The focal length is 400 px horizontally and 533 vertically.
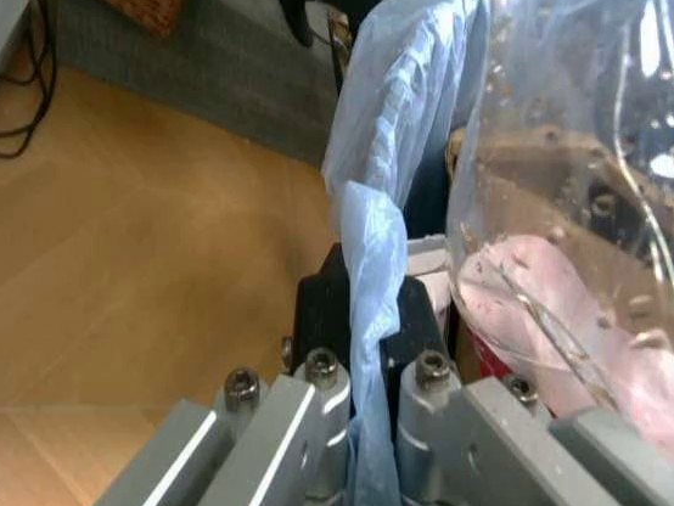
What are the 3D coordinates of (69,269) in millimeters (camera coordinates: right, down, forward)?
(-540, 25, 770)

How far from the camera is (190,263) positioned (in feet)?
3.03

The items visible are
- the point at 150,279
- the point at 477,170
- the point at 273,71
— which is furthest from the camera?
the point at 273,71

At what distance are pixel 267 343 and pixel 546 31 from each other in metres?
0.89

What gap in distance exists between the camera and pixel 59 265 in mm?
761

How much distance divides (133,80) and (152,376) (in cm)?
57.0

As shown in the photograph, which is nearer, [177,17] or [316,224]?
[177,17]

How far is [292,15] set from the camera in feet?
4.35

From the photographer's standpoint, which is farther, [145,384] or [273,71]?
[273,71]

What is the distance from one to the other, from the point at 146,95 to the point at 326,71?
0.59 meters

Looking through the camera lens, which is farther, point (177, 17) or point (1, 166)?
point (177, 17)

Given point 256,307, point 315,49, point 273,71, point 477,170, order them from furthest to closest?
point 315,49
point 273,71
point 256,307
point 477,170

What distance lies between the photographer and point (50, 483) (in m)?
0.64

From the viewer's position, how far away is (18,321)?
27.20 inches

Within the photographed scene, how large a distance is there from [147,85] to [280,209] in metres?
0.42

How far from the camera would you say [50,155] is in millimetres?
826

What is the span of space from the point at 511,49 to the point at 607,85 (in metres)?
0.03

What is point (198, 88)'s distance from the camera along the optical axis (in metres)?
1.03

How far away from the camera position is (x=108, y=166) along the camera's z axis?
2.929ft

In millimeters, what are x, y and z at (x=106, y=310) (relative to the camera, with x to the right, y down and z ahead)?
(-473, 89, 783)

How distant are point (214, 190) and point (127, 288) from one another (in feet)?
1.01

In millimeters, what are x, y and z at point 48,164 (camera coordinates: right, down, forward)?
(-617, -141, 815)

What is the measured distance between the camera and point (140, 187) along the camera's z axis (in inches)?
36.19
